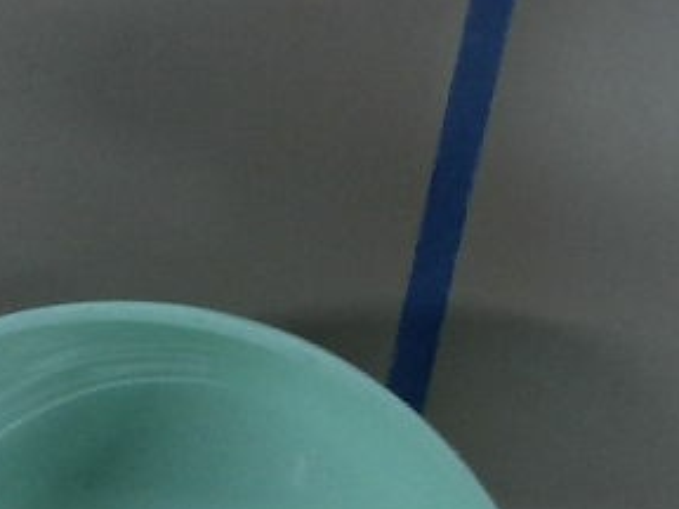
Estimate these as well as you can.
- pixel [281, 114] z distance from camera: 24.6 cm.
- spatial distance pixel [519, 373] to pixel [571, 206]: 4.0 cm.
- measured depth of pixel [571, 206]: 24.6 cm.
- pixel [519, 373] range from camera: 25.1 cm.
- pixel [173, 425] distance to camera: 24.5 cm.
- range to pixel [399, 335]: 25.0 cm.
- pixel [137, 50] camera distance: 24.5 cm.
